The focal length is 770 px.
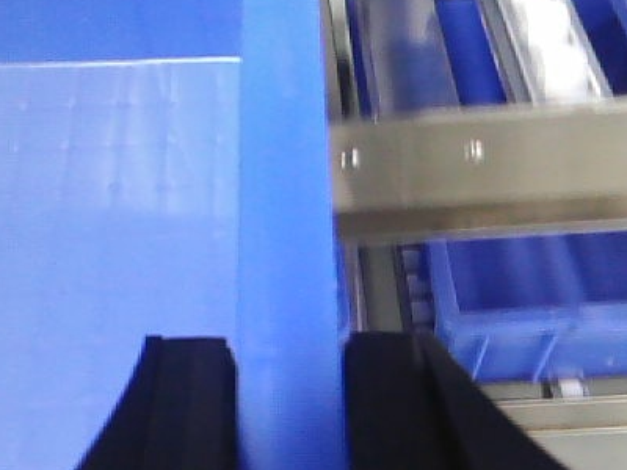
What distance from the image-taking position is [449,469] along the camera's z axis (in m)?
0.086

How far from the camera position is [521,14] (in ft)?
1.435

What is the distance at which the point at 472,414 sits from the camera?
9.1cm

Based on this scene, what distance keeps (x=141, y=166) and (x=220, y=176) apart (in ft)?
0.120

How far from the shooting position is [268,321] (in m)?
0.096

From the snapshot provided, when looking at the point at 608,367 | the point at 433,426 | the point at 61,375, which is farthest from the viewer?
the point at 608,367

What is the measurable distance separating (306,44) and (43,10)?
0.186 m

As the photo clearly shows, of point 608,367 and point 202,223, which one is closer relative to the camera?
point 202,223

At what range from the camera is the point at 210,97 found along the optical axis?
0.336 m

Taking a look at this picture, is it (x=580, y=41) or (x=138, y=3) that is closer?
(x=138, y=3)

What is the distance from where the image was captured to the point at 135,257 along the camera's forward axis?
0.288 m

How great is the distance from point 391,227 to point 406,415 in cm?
30.8

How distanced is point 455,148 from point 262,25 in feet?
0.887

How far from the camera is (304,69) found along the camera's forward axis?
5.16 inches

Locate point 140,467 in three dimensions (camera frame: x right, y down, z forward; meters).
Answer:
(-0.018, 0.025, 0.084)

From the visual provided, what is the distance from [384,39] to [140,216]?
0.212 meters

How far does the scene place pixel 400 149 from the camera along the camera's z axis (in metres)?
0.384

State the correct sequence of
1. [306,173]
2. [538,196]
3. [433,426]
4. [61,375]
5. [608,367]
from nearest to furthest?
[433,426] < [306,173] < [61,375] < [538,196] < [608,367]

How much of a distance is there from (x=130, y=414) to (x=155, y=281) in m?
0.200

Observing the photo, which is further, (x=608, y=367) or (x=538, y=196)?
(x=608, y=367)

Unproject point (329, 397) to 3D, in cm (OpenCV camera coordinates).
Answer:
(0.2, 2.2, 10.8)

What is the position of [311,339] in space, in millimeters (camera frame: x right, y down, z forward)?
(0, 15, 115)

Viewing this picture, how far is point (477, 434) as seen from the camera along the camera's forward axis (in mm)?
87
